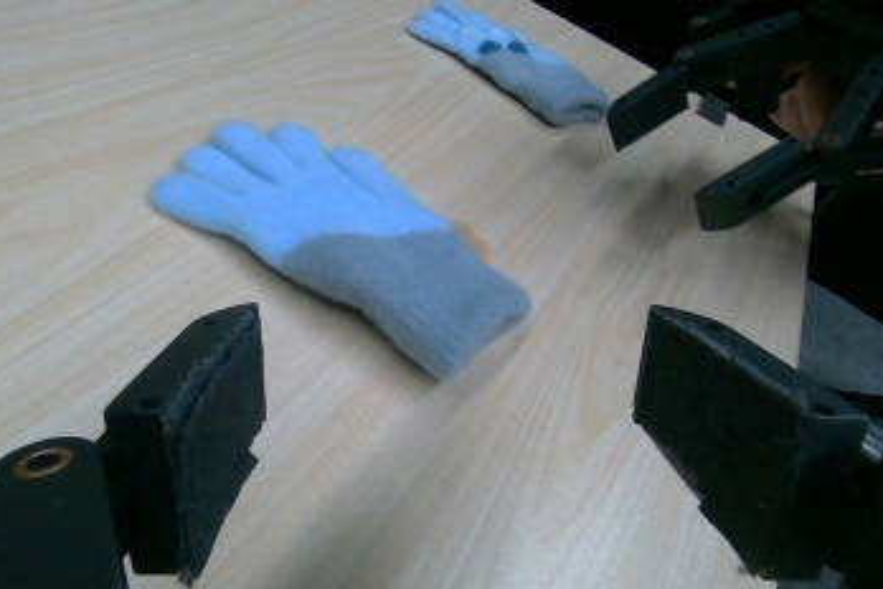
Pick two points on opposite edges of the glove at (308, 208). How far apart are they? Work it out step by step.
Physical span ≈ 13.3 cm
Opposite edges: (201, 145), (506, 327)
Span in the image = √((506 − 201)² + (327 − 145)²) = 355 px
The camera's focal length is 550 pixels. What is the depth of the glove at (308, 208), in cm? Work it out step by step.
Distance = focal length × physical span ÷ span in the image = 550 × 13.3 ÷ 355 = 20.6 cm
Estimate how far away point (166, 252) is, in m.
0.180
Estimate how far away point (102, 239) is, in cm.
17.5
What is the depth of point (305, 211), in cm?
19.5
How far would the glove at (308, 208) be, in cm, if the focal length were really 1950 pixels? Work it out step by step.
Distance = focal length × physical span ÷ span in the image = 1950 × 13.3 ÷ 355 = 73.1 cm
